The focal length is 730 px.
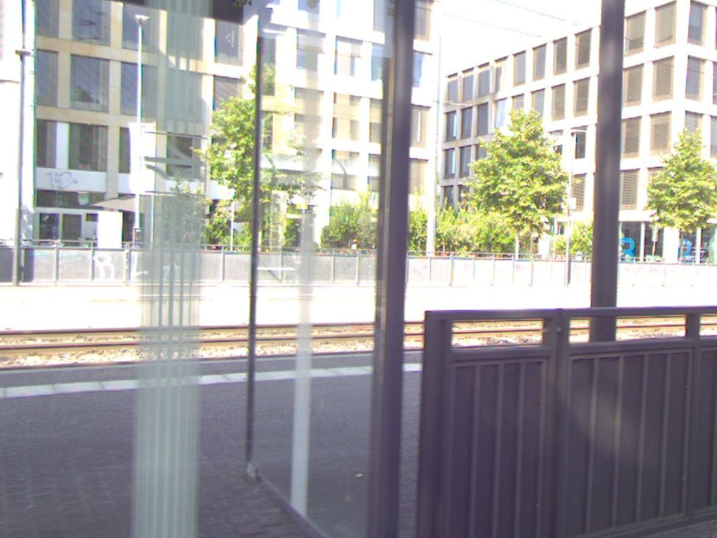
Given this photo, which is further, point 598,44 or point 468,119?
point 468,119

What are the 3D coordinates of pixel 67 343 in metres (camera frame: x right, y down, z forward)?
(-3.72, 0.92, 9.65)

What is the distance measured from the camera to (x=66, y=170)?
140 ft

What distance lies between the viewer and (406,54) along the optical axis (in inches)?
91.7

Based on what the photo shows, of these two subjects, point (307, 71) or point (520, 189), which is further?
point (520, 189)

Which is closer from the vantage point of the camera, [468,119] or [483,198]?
[483,198]

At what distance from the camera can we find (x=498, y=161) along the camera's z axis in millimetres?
35169

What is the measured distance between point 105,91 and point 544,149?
2565cm

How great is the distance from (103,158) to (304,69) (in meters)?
43.3

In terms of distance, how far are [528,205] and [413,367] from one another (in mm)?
28892

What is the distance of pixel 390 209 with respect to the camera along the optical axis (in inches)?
89.0

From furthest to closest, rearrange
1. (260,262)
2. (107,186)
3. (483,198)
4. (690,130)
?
(107,186), (690,130), (483,198), (260,262)

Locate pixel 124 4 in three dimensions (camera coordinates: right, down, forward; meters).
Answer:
(-0.58, -0.63, 1.85)

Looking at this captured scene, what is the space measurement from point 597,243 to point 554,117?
60399 mm

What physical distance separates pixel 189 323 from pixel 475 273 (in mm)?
19004

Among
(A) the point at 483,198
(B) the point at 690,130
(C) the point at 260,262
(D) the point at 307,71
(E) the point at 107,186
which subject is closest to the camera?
(D) the point at 307,71

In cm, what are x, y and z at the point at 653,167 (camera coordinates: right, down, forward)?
(1740, -571, 4152)

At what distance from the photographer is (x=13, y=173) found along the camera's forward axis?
1243 inches

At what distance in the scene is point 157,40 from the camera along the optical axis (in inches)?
76.7

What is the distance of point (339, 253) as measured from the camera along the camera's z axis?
18.6m

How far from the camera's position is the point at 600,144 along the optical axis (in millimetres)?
2836

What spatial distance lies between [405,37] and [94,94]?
44.7 metres

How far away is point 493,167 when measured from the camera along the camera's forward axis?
3512 centimetres
